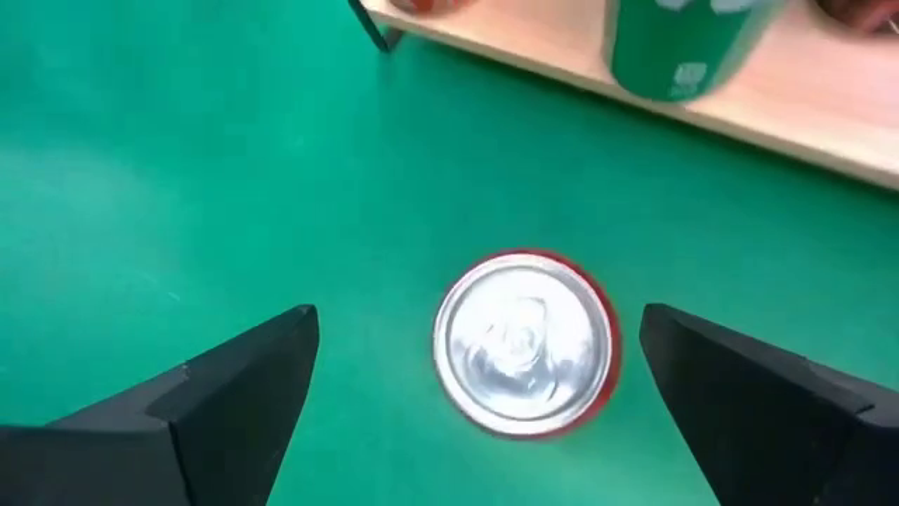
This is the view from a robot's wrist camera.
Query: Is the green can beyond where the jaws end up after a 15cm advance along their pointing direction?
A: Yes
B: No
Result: B
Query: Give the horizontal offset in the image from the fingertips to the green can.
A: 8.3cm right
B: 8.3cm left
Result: A
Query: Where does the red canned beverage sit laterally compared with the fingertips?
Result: 1.3cm right
